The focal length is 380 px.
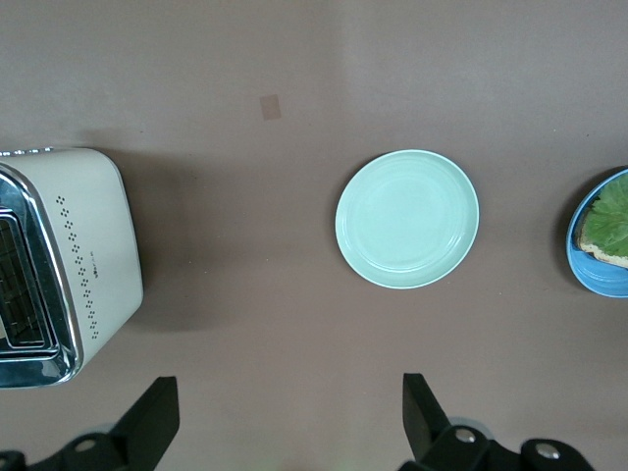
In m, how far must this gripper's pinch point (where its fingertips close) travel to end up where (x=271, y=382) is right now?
0.51

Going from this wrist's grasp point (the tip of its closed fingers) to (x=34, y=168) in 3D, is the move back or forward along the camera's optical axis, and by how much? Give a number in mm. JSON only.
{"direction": "forward", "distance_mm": 211}

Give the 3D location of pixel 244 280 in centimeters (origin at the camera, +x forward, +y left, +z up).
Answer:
(57.6, 10.9, -6.1)

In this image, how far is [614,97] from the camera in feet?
1.64

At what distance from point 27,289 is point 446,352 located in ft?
1.88

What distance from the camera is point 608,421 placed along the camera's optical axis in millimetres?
660

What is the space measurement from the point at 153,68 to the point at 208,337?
15.62 inches

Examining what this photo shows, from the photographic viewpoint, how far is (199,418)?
25.78 inches

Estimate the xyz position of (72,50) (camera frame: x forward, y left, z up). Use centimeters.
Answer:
(48.0, 31.2, 24.1)

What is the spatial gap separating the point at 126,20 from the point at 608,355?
34.18 inches

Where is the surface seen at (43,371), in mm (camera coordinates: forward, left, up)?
(411, 299, -144)

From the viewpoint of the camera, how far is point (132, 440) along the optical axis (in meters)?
0.11

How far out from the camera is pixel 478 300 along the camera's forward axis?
58.8 cm

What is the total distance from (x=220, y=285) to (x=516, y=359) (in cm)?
49.4

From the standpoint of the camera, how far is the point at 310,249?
0.56m

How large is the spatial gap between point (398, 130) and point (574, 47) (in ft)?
0.79

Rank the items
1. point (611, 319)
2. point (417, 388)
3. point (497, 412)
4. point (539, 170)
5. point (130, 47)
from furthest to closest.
1. point (497, 412)
2. point (611, 319)
3. point (539, 170)
4. point (130, 47)
5. point (417, 388)

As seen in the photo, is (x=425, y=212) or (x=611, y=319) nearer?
(x=425, y=212)

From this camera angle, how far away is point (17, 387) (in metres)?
0.42

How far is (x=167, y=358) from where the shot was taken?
2.027 ft

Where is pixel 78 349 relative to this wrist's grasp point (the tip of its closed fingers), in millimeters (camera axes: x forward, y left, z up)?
(245, 248, -57)

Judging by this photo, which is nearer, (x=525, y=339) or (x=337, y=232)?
(x=337, y=232)

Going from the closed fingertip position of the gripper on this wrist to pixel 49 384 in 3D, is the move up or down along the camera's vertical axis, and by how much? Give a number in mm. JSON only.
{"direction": "down", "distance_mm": 98}

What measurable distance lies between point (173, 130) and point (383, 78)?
0.29 metres

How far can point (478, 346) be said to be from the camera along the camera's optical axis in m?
0.61

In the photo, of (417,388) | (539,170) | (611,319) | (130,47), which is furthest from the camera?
(611,319)
